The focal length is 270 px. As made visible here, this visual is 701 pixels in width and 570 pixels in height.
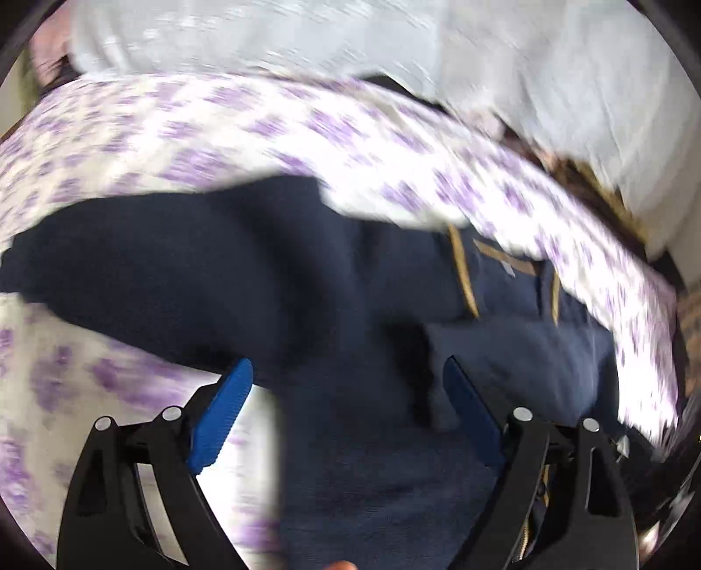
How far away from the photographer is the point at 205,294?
0.132m

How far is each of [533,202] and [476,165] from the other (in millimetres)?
98

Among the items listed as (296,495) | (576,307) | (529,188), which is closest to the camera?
(296,495)

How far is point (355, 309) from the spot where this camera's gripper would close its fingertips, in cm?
3.5

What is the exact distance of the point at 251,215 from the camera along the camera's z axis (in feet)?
0.504

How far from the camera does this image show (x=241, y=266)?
5.76 inches

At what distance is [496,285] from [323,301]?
159 millimetres

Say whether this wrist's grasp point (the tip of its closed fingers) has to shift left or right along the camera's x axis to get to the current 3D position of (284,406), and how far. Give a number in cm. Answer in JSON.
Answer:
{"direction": "left", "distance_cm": 3.0}

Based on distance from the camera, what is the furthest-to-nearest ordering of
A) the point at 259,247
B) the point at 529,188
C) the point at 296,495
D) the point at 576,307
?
the point at 529,188 → the point at 576,307 → the point at 259,247 → the point at 296,495

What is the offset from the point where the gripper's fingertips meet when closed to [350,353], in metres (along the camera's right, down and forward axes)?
(0.002, 0.000, 0.012)

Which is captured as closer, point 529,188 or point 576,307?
point 576,307

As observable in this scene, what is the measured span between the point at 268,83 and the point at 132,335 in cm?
36.0

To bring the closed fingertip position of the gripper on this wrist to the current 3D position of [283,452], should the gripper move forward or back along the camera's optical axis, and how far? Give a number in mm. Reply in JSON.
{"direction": "back", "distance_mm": 25}

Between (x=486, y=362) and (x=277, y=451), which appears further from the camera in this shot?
(x=486, y=362)

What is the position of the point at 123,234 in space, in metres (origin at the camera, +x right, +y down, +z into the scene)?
(-0.147, -0.036, 0.129)

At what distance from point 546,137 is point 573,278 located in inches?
11.43

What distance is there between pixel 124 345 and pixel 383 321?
15.0 centimetres

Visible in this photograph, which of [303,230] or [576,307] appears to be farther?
[576,307]

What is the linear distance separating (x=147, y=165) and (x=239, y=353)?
0.202 metres

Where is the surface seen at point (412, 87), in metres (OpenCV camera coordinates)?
(0.119, -0.365, 0.379)

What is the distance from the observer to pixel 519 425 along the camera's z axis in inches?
2.41

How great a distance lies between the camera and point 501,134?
0.401 metres

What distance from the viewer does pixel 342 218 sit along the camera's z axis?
19.7 cm

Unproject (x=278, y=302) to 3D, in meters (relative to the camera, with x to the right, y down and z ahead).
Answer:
(-0.038, 0.008, 0.145)

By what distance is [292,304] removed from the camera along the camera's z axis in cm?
14.6

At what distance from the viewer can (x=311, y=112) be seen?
0.874 feet

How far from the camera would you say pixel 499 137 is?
0.406 m
